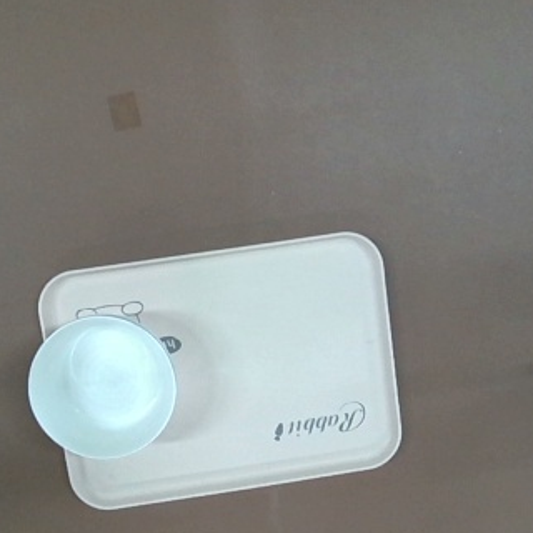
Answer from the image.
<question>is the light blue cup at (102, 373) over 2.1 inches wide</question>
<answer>yep</answer>
